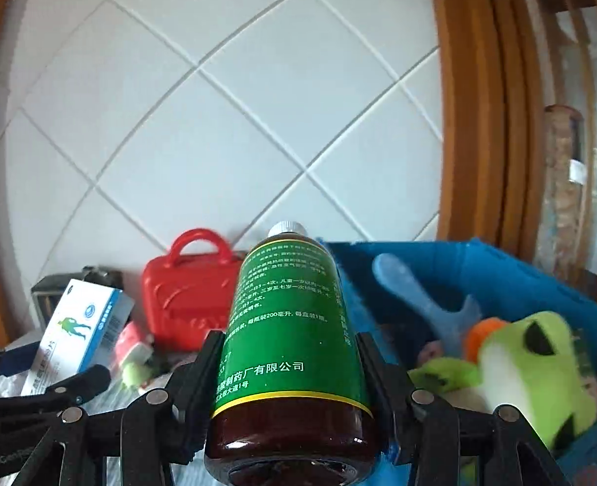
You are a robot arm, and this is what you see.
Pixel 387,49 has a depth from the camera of seventy-three centimetres.
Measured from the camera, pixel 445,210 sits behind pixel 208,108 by fourteen centimetres.
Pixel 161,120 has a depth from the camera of sixty-six centimetres.
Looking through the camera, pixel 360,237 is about eighty-six centimetres away.
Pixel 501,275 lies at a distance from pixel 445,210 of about thirty-five centimetres.
